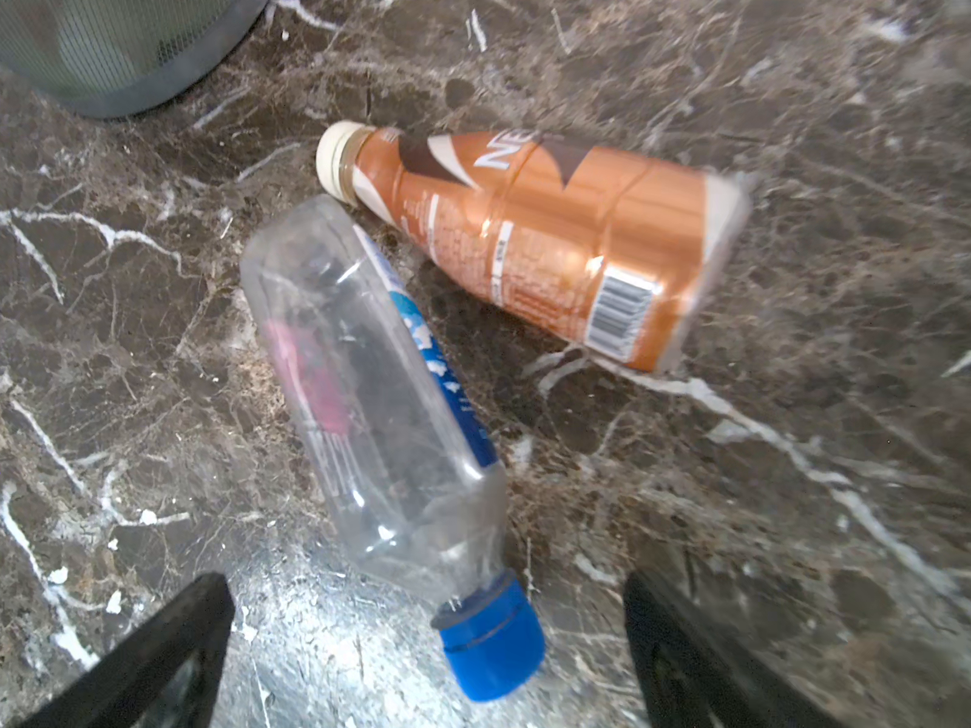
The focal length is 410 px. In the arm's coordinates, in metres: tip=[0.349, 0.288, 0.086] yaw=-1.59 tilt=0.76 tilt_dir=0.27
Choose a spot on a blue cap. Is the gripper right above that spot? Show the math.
Blue cap: pixel (489, 643)
Spot straight below the gripper: (446, 566)
Error right in the picture ≈ 0.011 m
Error up in the picture ≈ -0.020 m
Picture right, in the arm's axes = (cos(yaw), sin(yaw)) = (cos(-1.59), sin(-1.59)) = (-0.019, -1.000)
Picture up, in the arm's axes = (-sin(yaw), cos(yaw)) = (1.000, -0.019)
Move = error right × picture right + error up × picture up = 0.011 × (-0.019, -1.000) + (-0.020) × (1.000, -0.019) = (-0.020, -0.011) m
New position = tip + move = (0.349, 0.288) + (-0.020, -0.011) = (0.329, 0.277) m
Distance to move = √((-0.020)² + (-0.011)²) = 0.023 m
Lined up (within 0.02 m)? 0.023 ≥ 0.02, so no
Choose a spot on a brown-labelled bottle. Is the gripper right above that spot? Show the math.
Brown-labelled bottle: pixel (539, 240)
Spot straight below the gripper: (446, 566)
Error right in the picture ≈ 0.032 m
Error up in the picture ≈ 0.088 m
Picture right, in the arm's axes = (cos(yaw), sin(yaw)) = (cos(-1.59), sin(-1.59)) = (-0.019, -1.000)
Picture up, in the arm's axes = (-sin(yaw), cos(yaw)) = (1.000, -0.019)
Move = error right × picture right + error up × picture up = 0.032 × (-0.019, -1.000) + 0.088 × (1.000, -0.019) = (0.087, -0.034) m
New position = tip + move = (0.349, 0.288) + (0.087, -0.034) = (0.436, 0.254) m
Distance to move = √(0.087² + (-0.034)²) = 0.093 m
Lined up (within 0.02 m)? 0.093 ≥ 0.02, so no
